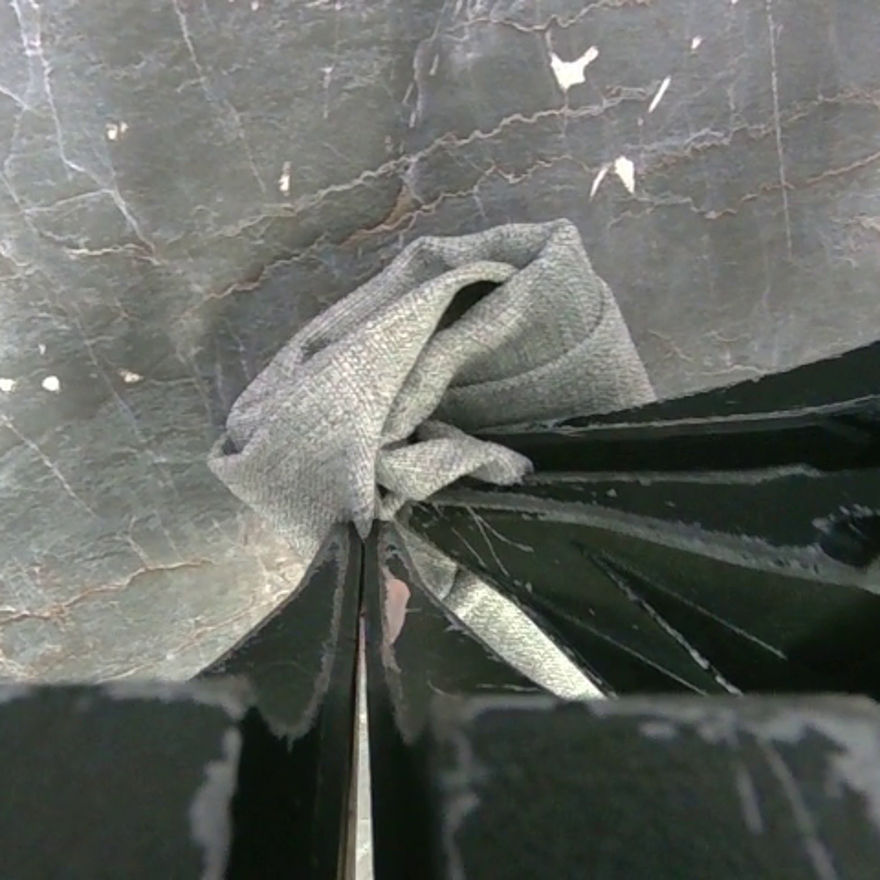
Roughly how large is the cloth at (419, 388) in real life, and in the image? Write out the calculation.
Actual size ~ 7.5 cm
Opposite edges: (241, 497), (600, 279)
Size in pixels = sqrt((600 - 241)**2 + (497 - 279)**2) = 420 px
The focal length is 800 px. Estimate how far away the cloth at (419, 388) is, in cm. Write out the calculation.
Distance from the camera = focal length * actual size / size in pixels = 800 * 7.5 / 420 = 14.3 cm
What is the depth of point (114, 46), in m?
0.129
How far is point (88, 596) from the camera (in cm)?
15.5
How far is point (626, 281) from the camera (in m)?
0.178
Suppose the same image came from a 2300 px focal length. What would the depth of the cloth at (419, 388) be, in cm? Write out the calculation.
Distance from the camera = focal length * actual size / size in pixels = 2300 * 7.5 / 420 = 41.1 cm
